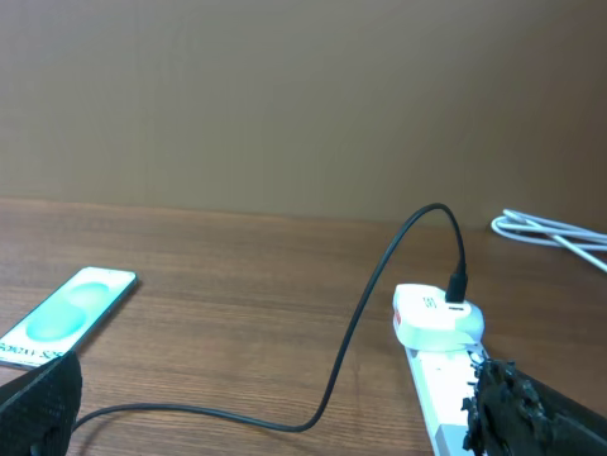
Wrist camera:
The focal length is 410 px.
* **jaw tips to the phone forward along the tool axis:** 220 millimetres.
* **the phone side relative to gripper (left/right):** Left.
